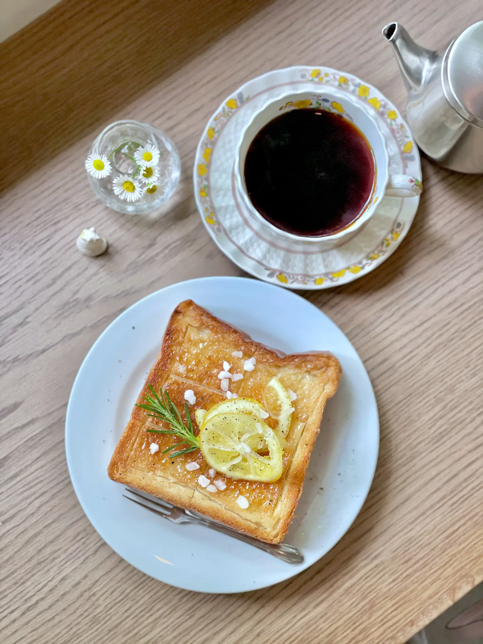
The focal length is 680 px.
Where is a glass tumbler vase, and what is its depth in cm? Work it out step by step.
Position in the image: (126, 164)
Endpoints: (118, 121), (153, 211)
Apparent span = sqrt((153 - 118)^2 + (211 - 121)^2) = 97 px
Actual span: about 6.7 cm
Distance = focal length * actual span / apparent span = 680 * 6.7 / 97 = 47.0 cm
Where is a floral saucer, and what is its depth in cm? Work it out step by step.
Position in the image: (272, 245)
Endpoints: (208, 123), (388, 254)
Apparent span = sqrt((388 - 208)^2 + (254 - 123)^2) = 223 px
Actual span: about 15.2 cm
Distance = focal length * actual span / apparent span = 680 * 15.2 / 223 = 46.3 cm
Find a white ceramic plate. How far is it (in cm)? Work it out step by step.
Position in the image: (197, 542)
Endpoints: (66, 437), (377, 439)
Apparent span = sqrt((377 - 66)^2 + (439 - 437)^2) = 311 px
Actual span: about 21.3 cm
Distance = focal length * actual span / apparent span = 680 * 21.3 / 311 = 46.6 cm
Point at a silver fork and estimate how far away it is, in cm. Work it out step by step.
Position in the image: (214, 525)
Endpoints: (124, 494), (302, 559)
Apparent span = sqrt((302 - 124)^2 + (559 - 494)^2) = 189 px
Actual span: about 13.0 cm
Distance = focal length * actual span / apparent span = 680 * 13.0 / 189 = 46.8 cm
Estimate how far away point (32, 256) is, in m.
0.48
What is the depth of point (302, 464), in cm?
45.0
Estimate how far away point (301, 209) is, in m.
0.44
